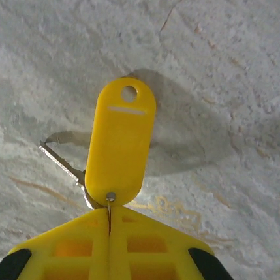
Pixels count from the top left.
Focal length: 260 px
Am I right that the yellow tag at (121, 138) is wider than 0.009 m? (yes/no)

Yes.

What's your best estimate of how long the yellow tag at (121, 138) is in m? Number only.

0.05

Now find how far the yellow tag at (121, 138) is from the silver key at (60, 158). (in m) Number only.

0.03

